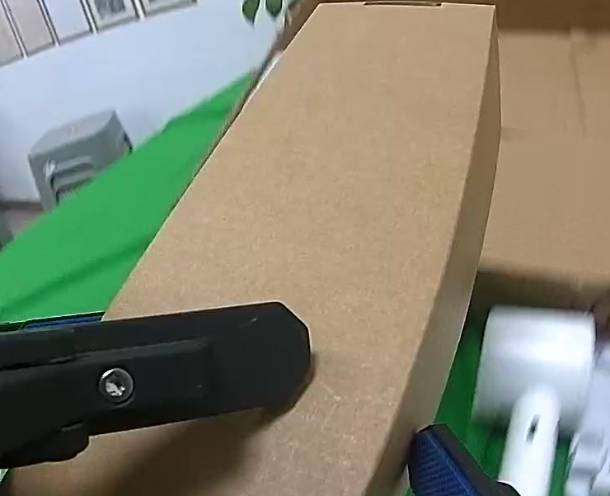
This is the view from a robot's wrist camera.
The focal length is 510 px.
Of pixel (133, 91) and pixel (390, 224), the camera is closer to pixel (390, 224).
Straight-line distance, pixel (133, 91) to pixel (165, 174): sixty-three inches.
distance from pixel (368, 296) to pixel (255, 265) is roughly one inch
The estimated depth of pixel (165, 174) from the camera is twenty-three inches.
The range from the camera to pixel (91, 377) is three inches.
